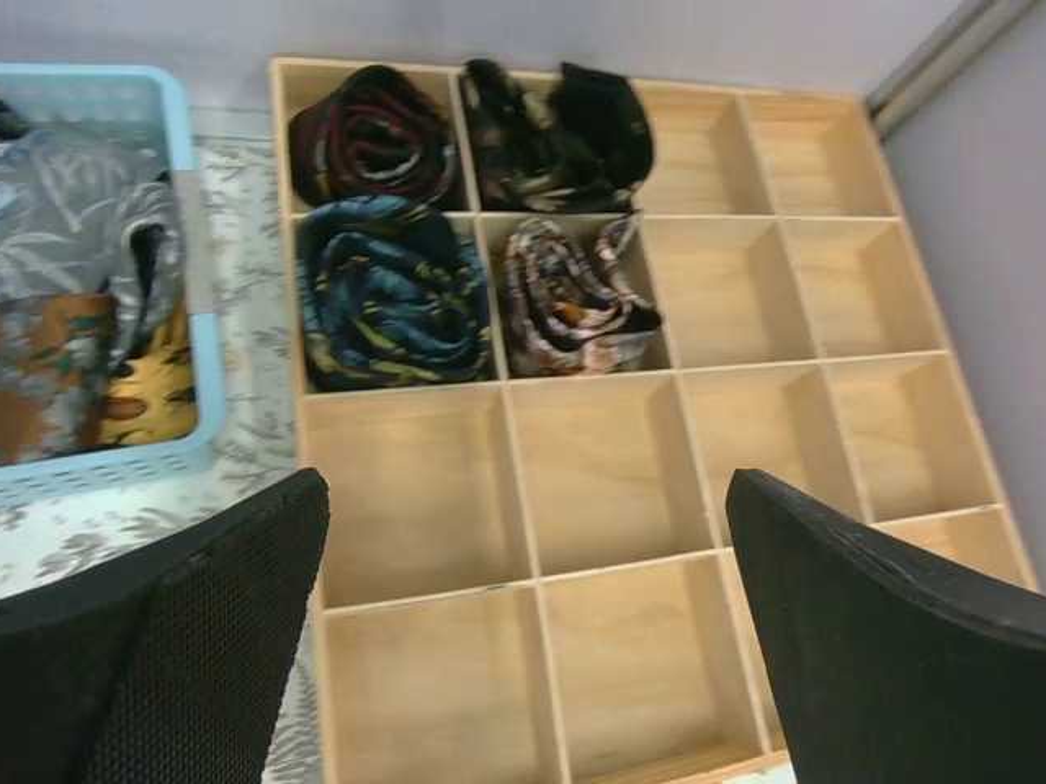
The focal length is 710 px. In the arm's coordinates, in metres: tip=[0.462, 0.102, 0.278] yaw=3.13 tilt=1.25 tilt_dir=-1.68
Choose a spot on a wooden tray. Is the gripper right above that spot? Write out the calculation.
Wooden tray: pixel (538, 654)
Where the gripper would land: (404, 599)
Error right in the image ≈ 0.068 m
Error up in the image ≈ -0.029 m
Image right, in the arm's axes = (cos(yaw), sin(yaw)) = (cos(3.13), sin(3.13)) = (-1.000, 0.012)
Image up, in the arm's axes = (-sin(yaw), cos(yaw)) = (-0.012, -1.000)
Move = error right * image right + error up * image up = 0.068 * (-1.000, 0.012) + (-0.029) * (-0.012, -1.000) = (-0.068, 0.030) m
Target = tip + move = (0.462, 0.102) + (-0.068, 0.030) = (0.394, 0.132) m
Length of the move = sqrt((-0.068)^2 + 0.030^2) = 0.074 m
Lined up (within 0.02 m)? 0.074 >= 0.02, so no
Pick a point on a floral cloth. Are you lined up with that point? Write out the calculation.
Floral cloth: pixel (581, 322)
Where the gripper would land: (404, 599)
Error right in the image ≈ 0.085 m
Error up in the image ≈ 0.148 m
Image right, in the arm's axes = (cos(yaw), sin(yaw)) = (cos(3.13), sin(3.13)) = (-1.000, 0.012)
Image up, in the arm's axes = (-sin(yaw), cos(yaw)) = (-0.012, -1.000)
Move = error right * image right + error up * image up = 0.085 * (-1.000, 0.012) + 0.148 * (-0.012, -1.000) = (-0.087, -0.147) m
Target = tip + move = (0.462, 0.102) + (-0.087, -0.147) = (0.375, -0.045) m
Length of the move = sqrt((-0.087)^2 + (-0.147)^2) = 0.171 m
Lined up (within 0.02 m)? 0.171 >= 0.02, so no
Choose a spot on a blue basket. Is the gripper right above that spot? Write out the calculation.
Blue basket: pixel (125, 98)
Where the gripper would land: (404, 599)
Error right in the image ≈ -0.169 m
Error up in the image ≈ 0.247 m
Image right, in the arm's axes = (cos(yaw), sin(yaw)) = (cos(3.13), sin(3.13)) = (-1.000, 0.012)
Image up, in the arm's axes = (-sin(yaw), cos(yaw)) = (-0.012, -1.000)
Move = error right * image right + error up * image up = -0.169 * (-1.000, 0.012) + 0.247 * (-0.012, -1.000) = (0.166, -0.249) m
Target = tip + move = (0.462, 0.102) + (0.166, -0.249) = (0.628, -0.147) m
Length of the move = sqrt(0.166^2 + (-0.249)^2) = 0.299 m
Lined up (within 0.02 m)? 0.299 >= 0.02, so no
